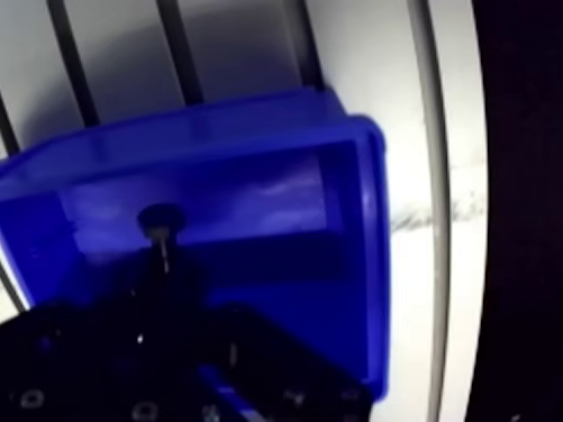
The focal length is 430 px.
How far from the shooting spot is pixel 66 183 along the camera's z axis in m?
0.114

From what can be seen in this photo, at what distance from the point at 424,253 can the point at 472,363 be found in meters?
0.095

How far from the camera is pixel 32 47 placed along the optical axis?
16.4 centimetres

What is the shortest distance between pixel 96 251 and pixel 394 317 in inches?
6.35

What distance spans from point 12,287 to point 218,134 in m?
0.195

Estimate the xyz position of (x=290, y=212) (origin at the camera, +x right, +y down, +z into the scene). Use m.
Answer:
(0.004, 0.001, 0.195)

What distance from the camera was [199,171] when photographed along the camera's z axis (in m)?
0.188

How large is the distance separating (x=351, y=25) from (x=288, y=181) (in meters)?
0.073

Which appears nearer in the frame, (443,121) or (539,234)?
(443,121)

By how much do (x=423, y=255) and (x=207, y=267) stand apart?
107 mm

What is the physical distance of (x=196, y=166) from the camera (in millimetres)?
187

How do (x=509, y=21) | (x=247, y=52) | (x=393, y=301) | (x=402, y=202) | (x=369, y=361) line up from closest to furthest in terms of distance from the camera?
(x=369, y=361), (x=247, y=52), (x=402, y=202), (x=393, y=301), (x=509, y=21)

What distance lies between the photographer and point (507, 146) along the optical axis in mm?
1131

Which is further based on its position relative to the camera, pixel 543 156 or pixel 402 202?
pixel 543 156

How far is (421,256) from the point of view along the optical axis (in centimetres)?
20.5

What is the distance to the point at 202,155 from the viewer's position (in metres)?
0.110

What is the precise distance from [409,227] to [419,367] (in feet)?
0.319

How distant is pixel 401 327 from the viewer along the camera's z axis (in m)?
0.225

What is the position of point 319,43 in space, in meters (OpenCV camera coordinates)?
(0.016, -0.068, 0.164)

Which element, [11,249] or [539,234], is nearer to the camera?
[11,249]

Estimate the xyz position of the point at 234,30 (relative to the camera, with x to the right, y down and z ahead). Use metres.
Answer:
(-0.018, -0.074, 0.164)

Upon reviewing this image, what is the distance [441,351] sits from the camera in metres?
0.242

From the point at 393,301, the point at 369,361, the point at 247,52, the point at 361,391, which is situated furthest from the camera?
the point at 393,301
